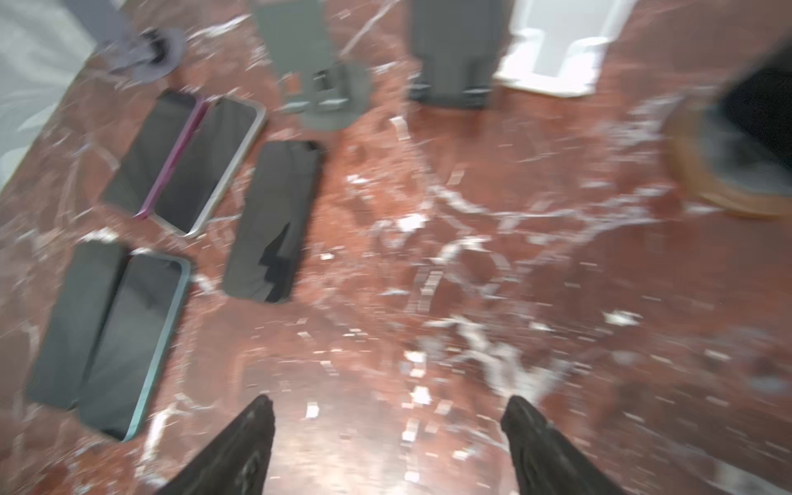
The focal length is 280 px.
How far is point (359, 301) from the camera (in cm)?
22.7
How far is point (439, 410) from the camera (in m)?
0.19
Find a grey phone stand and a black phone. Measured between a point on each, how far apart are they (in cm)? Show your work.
Grey phone stand: pixel (326, 86), depth ~ 24.2 cm
Black phone: pixel (279, 198), depth ~ 26.2 cm
Offset across the image ~ 10.0 cm
Depth offset = 26.2 - 24.2 = 2.0 cm
Distance = sqrt(offset across the image**2 + depth offset**2) = sqrt(10.0**2 + 2.0**2) = 10.2 cm
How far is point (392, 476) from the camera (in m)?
0.19
